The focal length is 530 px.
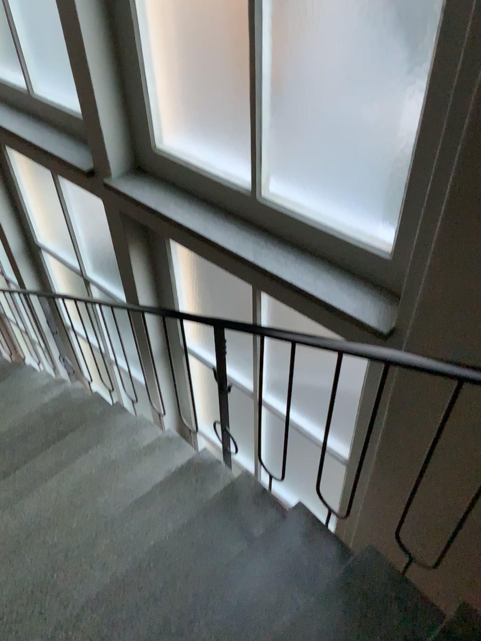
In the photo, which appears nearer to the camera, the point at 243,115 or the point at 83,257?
the point at 243,115

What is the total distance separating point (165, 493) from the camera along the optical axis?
2494 mm

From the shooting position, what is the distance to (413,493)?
1.94 metres

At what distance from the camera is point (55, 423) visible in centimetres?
369

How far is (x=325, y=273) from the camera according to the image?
1972 millimetres

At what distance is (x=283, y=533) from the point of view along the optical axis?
6.43 feet

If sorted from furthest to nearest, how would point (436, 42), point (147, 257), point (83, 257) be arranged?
point (83, 257), point (147, 257), point (436, 42)

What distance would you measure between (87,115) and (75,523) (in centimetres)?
187

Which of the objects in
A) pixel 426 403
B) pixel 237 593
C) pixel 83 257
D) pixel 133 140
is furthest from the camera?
pixel 83 257

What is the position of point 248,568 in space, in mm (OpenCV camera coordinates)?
(31, 906, 1889)

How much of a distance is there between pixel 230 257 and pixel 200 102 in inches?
24.1

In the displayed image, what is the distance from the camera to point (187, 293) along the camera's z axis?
9.41 ft

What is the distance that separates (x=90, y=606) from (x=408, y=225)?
5.87ft

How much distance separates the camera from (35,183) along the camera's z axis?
353cm

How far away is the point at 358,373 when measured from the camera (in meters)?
2.23

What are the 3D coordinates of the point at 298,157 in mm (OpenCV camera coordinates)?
(204, -542, 1846)

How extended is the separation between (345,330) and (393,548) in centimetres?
100

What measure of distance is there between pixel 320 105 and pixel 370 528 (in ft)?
5.52

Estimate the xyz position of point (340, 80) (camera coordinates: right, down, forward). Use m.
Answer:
(0.30, -0.69, 1.57)

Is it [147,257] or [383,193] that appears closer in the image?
[383,193]

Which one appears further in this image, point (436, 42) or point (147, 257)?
point (147, 257)

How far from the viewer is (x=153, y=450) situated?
9.57 feet

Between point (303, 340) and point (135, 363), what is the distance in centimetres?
170
